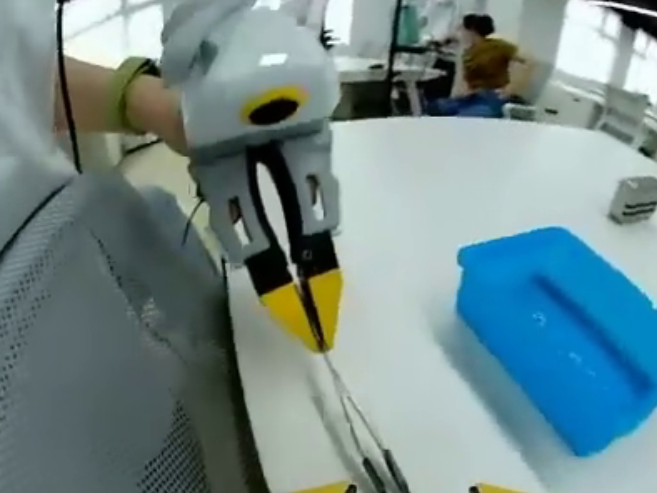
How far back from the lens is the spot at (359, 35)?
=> 388.0 centimetres
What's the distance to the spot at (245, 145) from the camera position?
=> 18.1 centimetres
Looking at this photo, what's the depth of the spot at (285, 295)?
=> 19.2 centimetres
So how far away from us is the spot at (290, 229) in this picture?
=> 21.0 centimetres
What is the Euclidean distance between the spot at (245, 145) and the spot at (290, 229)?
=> 5.8 centimetres
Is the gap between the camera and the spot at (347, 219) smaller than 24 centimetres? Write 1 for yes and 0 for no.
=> 0
